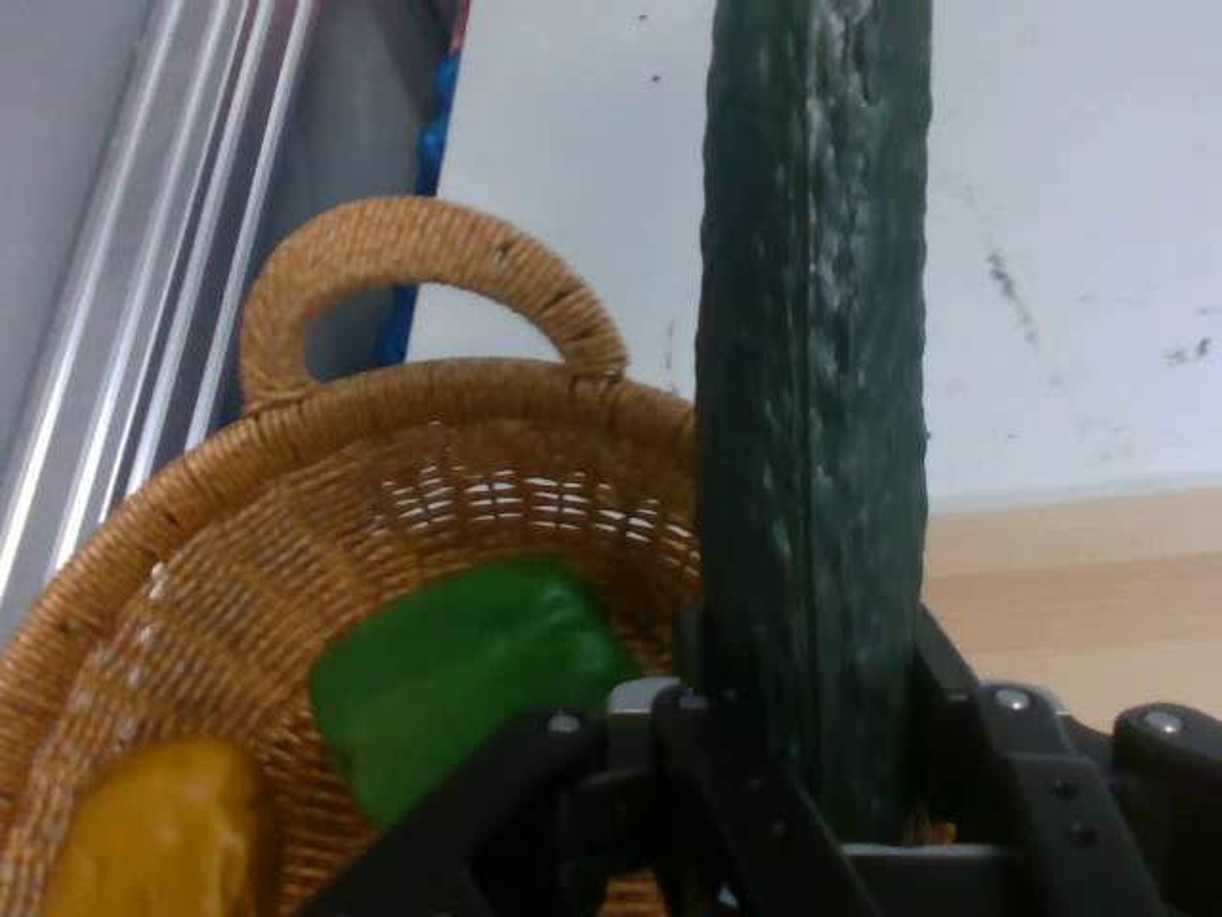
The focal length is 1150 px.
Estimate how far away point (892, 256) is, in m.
0.146
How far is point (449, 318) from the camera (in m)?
0.440
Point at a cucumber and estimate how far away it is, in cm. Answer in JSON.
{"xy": [810, 423], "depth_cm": 14.4}
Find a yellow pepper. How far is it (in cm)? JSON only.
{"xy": [161, 843], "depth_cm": 29.8}
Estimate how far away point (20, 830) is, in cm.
31.1
